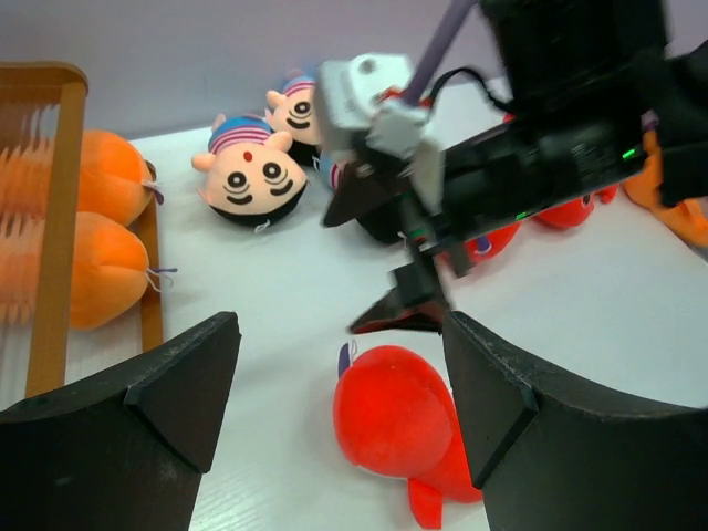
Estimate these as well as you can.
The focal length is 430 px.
Q: Seen from the camera, does reaching the round orange toy at column 116, row 183 from its left put the hand between the red toy at column 396, row 426 and the round orange toy at column 116, row 183?
Options: yes | no
A: no
Q: If the photo is rotated 90 degrees clockwise, which ends up farther left: the round orange toy at column 116, row 183 or the red toy at column 396, row 426?
Options: the round orange toy | the red toy
A: the red toy
Q: Fill the blank with right or left so the sentence is correct for the camera view: 'The gripper is not to the ___ of the round orange toy at column 116, row 183.'
Options: left | right
A: left
Q: In top-left-origin pixel coordinates, is the y of the red toy at column 396, row 426 minus the y of the round orange toy at column 116, row 183 positive or negative?
Options: positive | negative
A: positive
